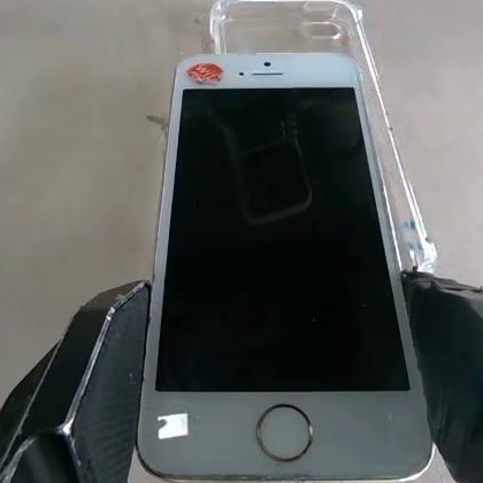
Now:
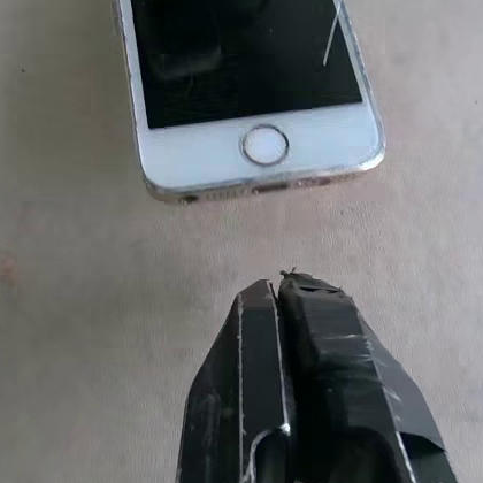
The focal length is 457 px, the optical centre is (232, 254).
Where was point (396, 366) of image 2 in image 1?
on the gripper
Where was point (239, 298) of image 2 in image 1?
on the gripper
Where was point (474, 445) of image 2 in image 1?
out of view
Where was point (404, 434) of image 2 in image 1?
on the gripper
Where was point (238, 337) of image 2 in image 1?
on the gripper
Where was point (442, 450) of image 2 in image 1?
on the gripper
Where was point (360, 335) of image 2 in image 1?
on the gripper
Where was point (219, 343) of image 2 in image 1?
on the gripper
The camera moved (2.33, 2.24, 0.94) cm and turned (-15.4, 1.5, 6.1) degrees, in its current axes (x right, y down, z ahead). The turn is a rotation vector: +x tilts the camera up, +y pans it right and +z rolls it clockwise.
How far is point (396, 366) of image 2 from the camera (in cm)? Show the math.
Same point in image 1: it moves with the camera, so can't triangulate
Depth by eye ≈ 6.5 cm
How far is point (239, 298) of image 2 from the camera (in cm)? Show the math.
Same point in image 1: it moves with the camera, so can't triangulate
Depth by eye ≈ 8.0 cm
